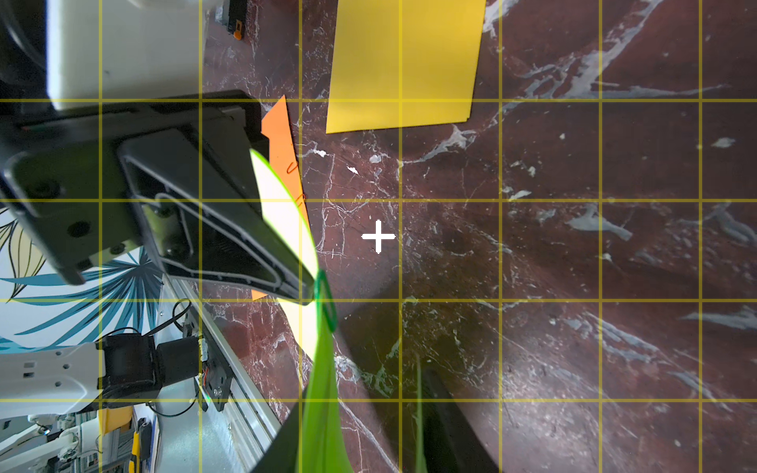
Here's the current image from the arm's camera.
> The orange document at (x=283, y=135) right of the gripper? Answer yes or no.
no
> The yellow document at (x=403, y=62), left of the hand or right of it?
right
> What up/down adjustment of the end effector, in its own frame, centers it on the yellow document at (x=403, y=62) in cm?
up 10.7 centimeters
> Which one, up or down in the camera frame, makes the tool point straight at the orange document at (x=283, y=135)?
up
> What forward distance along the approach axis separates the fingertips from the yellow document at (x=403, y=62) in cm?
18.7 centimeters
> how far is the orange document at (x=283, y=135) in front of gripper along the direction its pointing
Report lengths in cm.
27.4 centimeters
